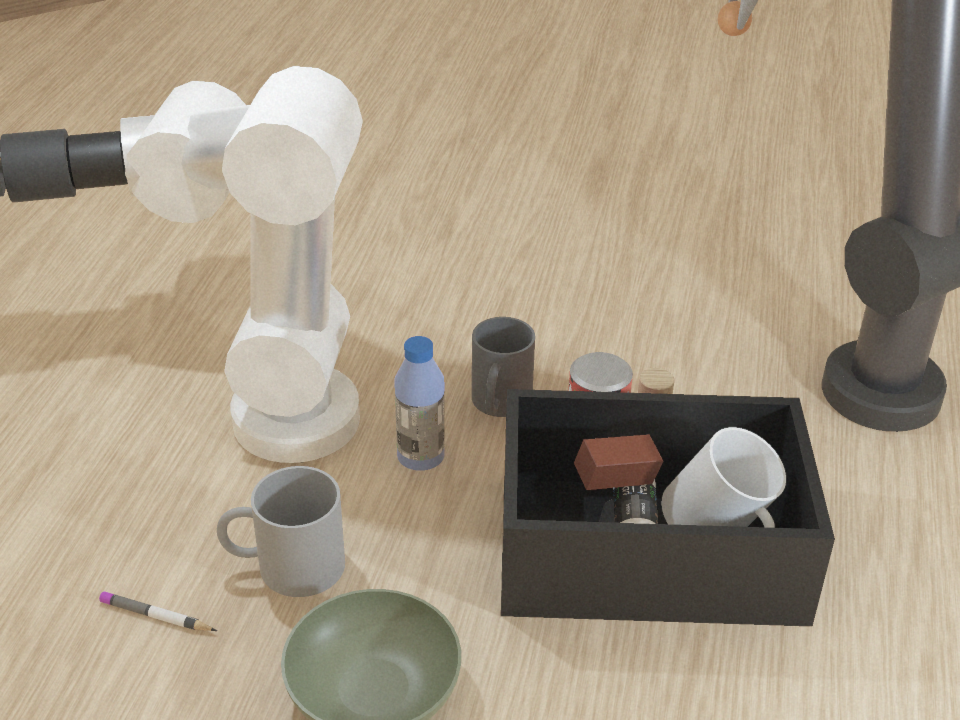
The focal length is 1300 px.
Checking: how far is the block at (618, 462) from my camera right now? Answer in a sentence. Answer: In this image, the depth of the block at (618, 462) is roughly 128 centimetres.
Depth-wise, how much farther is pixel (242, 240) than pixel (86, 522)? Answer in a sentence. Answer: Behind pixel (86, 522), at a greater camera distance, sits pixel (242, 240), by 42 centimetres.
Could you figure out which of pixel (435, 210) and pixel (503, 585) is farther away? Answer in a sentence. Answer: Out of pixel (435, 210) and pixel (503, 585), the one further from the camera is pixel (435, 210).
